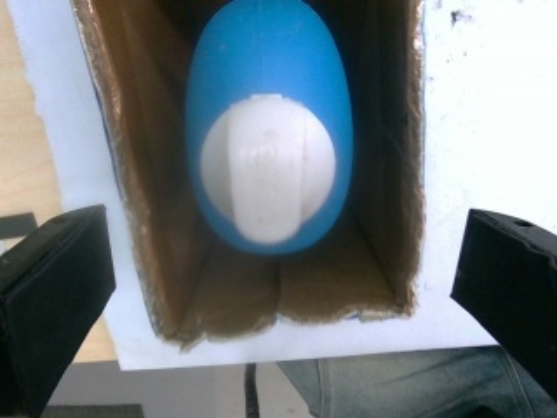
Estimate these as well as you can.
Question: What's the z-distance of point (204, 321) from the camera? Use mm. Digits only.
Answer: 150

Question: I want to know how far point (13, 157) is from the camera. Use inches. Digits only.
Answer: 11.8

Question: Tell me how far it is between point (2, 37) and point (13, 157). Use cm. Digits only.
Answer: 9.4

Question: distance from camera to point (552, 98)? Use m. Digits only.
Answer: 0.273

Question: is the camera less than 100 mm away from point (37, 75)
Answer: no

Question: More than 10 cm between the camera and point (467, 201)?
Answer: yes

